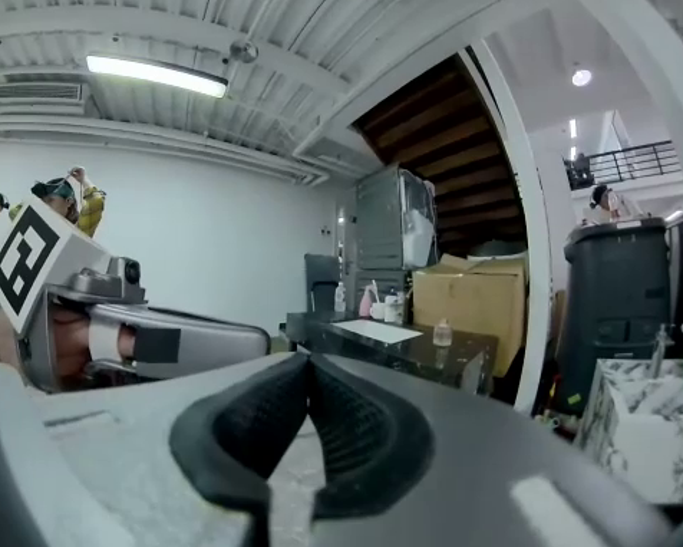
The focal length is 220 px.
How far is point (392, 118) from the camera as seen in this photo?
1907mm

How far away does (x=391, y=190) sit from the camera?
5.413 ft

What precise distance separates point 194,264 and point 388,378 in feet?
9.10

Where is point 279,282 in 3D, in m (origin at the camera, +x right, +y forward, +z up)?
(-0.862, 2.932, -0.130)

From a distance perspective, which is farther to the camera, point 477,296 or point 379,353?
point 477,296

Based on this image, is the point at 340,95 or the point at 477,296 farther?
the point at 340,95

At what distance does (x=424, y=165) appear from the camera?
7.594 ft

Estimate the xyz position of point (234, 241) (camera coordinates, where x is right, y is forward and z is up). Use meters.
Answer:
(-1.367, 2.539, 0.389)

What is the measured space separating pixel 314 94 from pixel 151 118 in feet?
6.71

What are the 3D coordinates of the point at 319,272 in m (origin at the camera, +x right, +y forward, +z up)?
(-0.324, 3.178, 0.018)

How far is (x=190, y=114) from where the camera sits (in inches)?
67.64

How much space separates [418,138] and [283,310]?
2.74 metres

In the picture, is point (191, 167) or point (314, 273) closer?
point (191, 167)

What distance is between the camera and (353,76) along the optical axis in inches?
61.57

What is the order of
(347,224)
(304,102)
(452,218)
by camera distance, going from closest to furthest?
(304,102), (452,218), (347,224)

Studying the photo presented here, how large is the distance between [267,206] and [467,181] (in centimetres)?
255.4

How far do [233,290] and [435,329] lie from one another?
2417 mm

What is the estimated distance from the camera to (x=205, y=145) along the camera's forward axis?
77.42 inches

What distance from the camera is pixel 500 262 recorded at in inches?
50.32

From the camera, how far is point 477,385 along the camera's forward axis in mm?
727

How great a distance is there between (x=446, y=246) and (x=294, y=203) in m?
2.37

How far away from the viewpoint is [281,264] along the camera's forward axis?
2967 millimetres

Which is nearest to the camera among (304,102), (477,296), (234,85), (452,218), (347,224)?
(477,296)
